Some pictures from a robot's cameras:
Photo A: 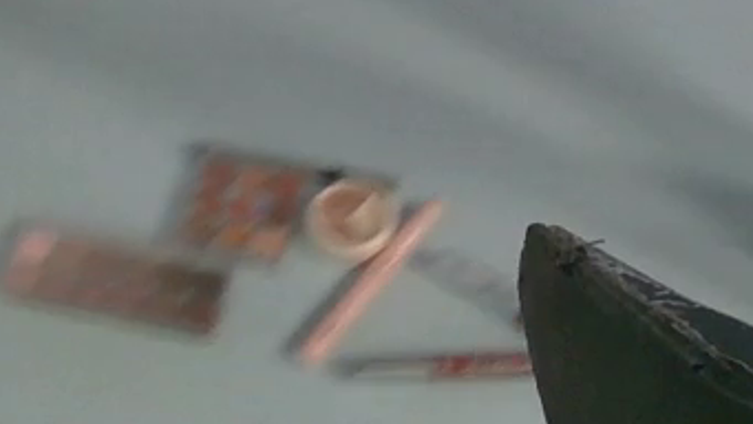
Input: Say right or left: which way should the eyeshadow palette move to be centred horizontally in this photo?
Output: right
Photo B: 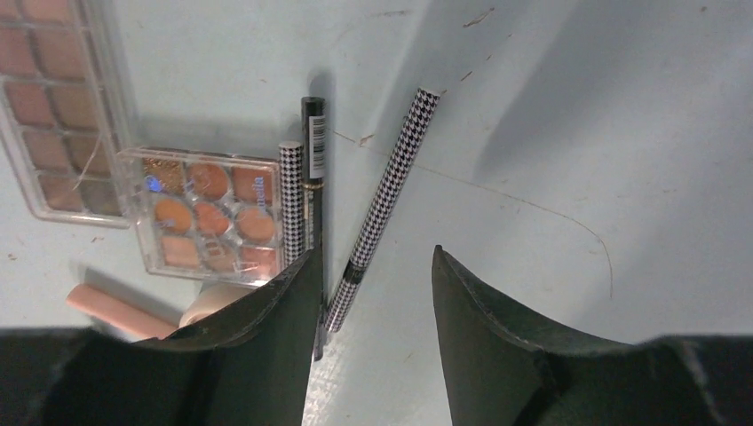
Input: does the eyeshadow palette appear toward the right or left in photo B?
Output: left
